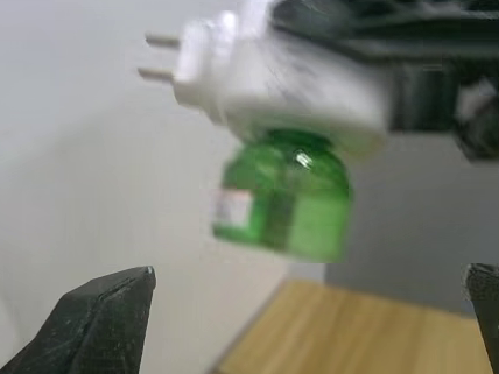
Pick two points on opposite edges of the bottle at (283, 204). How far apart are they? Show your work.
True span: about 3.1 cm
Edge pixels: (273, 249), (301, 132)
Span in pixels = sqrt((301 - 273)^2 + (249 - 132)^2) = 120 px
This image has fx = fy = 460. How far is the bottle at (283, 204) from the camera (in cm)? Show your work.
Depth = focal length * true span / span in pixels = 460 * 3.1 / 120 = 11.9 cm
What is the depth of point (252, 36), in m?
0.112
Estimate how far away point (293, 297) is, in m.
0.641
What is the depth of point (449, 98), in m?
0.130
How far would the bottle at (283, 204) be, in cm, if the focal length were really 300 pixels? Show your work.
Depth = focal length * true span / span in pixels = 300 * 3.1 / 120 = 7.8 cm
